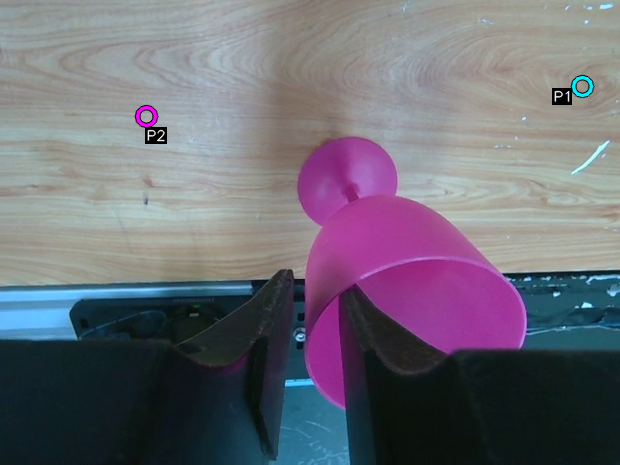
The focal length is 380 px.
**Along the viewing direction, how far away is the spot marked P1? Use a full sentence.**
The distance between the camera and the spot marked P1 comes out to 26.7 centimeters.

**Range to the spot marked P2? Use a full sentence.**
Looking through the camera, the spot marked P2 is about 24.7 centimeters away.

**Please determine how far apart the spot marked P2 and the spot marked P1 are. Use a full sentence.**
The vector from the spot marked P2 to the spot marked P1 has a length of 30.4 centimeters.

